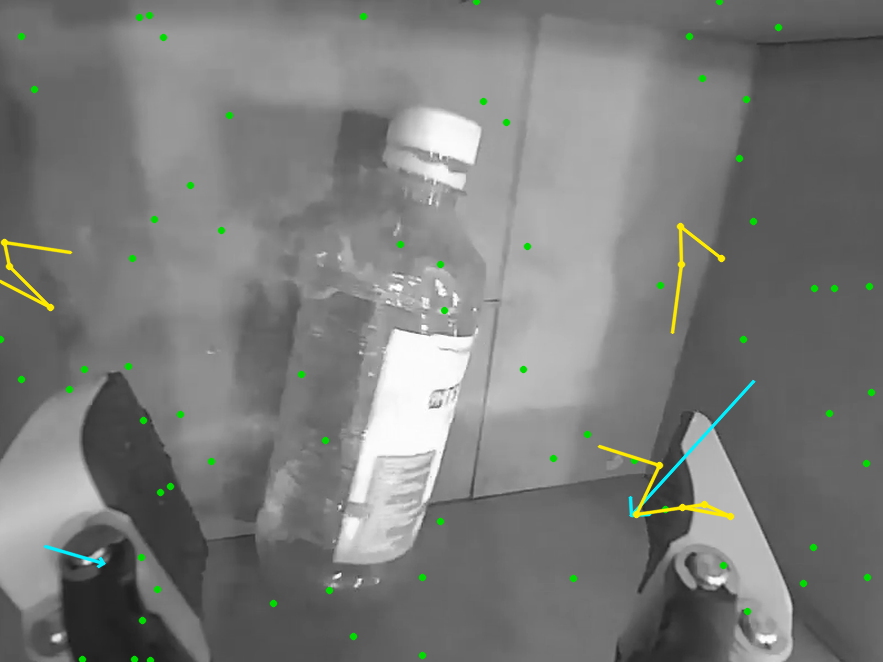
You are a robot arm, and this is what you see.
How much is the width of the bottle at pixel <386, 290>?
Approx. 2.3 inches.
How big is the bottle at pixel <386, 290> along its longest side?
Approx. 6.6 inches.
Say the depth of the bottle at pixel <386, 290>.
Approx. 6.4 inches.
